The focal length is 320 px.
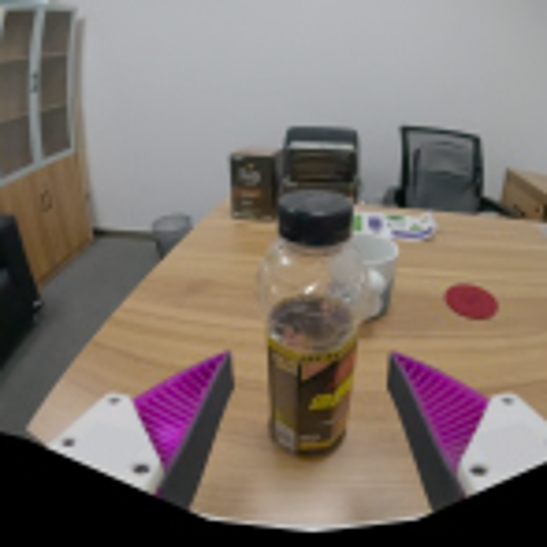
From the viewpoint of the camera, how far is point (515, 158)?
152.5 cm

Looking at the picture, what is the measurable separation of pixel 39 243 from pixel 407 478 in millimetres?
2329

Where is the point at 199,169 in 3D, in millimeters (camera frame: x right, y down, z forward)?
(-498, -661, 2004)

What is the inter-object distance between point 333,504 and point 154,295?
389 mm

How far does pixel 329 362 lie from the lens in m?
0.20

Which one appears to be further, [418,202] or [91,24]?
[91,24]

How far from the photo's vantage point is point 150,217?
2.27 m

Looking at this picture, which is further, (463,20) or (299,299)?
(463,20)

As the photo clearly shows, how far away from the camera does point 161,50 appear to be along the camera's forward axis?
5.321ft

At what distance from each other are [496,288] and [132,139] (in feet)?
7.43

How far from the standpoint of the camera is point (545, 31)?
99.8 centimetres

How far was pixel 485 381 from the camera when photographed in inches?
12.11

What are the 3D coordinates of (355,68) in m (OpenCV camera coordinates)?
(0.429, -1.128, 1.501)

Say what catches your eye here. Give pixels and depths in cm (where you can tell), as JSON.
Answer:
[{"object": "dark lid", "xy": [314, 228], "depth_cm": 15.9}, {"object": "clear bottle", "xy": [310, 366]}, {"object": "wooden table", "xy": [493, 355], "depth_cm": 33.8}, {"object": "wooden cabinet", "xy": [39, 135]}]

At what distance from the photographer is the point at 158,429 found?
93mm

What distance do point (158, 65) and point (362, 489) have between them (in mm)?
2249

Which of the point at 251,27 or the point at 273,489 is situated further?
the point at 251,27

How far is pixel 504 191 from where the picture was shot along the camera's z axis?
133.3cm
